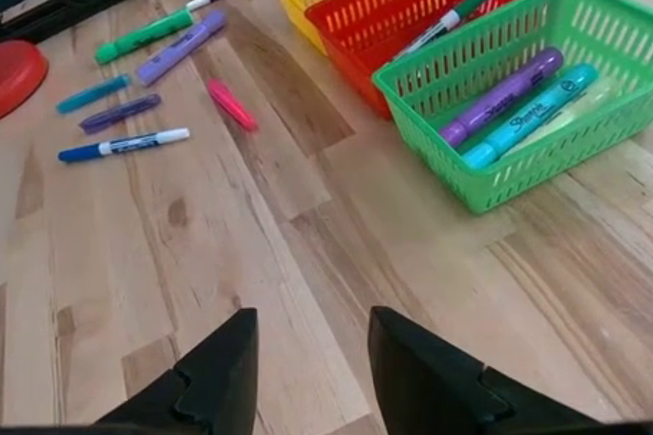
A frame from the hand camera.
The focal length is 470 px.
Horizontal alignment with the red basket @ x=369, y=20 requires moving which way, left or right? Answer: Confirmed: right.
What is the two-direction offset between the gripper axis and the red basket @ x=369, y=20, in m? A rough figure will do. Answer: It's 0.07m right and 0.10m up in the gripper's frame.
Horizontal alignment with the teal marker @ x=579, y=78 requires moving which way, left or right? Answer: Confirmed: right.
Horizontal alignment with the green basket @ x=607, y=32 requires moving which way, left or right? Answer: Confirmed: right.
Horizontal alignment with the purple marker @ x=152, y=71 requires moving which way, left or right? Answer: Confirmed: left.
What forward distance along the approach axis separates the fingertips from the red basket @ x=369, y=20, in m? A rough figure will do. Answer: 0.34m or so.
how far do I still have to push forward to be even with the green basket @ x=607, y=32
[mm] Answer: Estimated 223mm.
